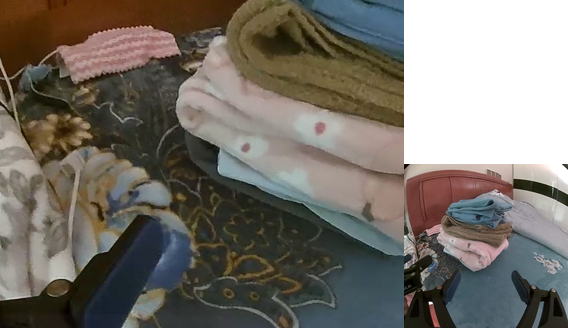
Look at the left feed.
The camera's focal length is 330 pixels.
Input: Find the distance between the folded olive-brown knitted sweater at x=344, y=70 and the pink-and-white striped knitted cloth at x=118, y=53.
Output: 41.3 cm.
Input: Please tell me the depth of the folded olive-brown knitted sweater at x=344, y=70 as seen from the camera.
Output: 22.1 cm.
Input: How far is the pink-and-white striped knitted cloth at x=118, y=53 from where the picture was taken?
Output: 52.9 cm.
